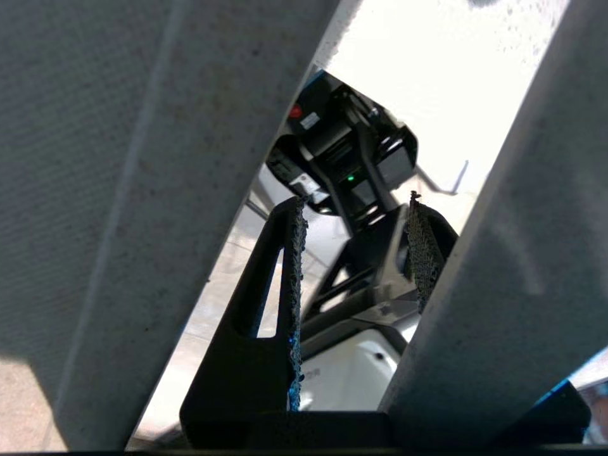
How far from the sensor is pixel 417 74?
0.26m

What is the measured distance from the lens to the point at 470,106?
0.887ft

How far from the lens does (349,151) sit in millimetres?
770

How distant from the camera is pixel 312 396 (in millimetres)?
388

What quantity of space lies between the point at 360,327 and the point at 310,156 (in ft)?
1.57

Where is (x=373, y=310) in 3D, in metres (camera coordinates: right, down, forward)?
(0.069, 0.082, 0.403)

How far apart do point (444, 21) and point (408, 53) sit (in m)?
0.03

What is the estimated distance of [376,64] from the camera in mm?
261

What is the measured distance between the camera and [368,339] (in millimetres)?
374

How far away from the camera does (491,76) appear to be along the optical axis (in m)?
0.26

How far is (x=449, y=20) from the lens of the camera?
0.24 meters

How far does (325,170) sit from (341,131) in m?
0.09

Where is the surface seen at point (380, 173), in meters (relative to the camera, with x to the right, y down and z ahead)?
(0.155, -0.110, 0.819)

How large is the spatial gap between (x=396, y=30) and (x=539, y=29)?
8.7 cm

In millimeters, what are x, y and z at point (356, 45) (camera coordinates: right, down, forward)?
(33, -115, 255)

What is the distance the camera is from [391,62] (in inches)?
10.18
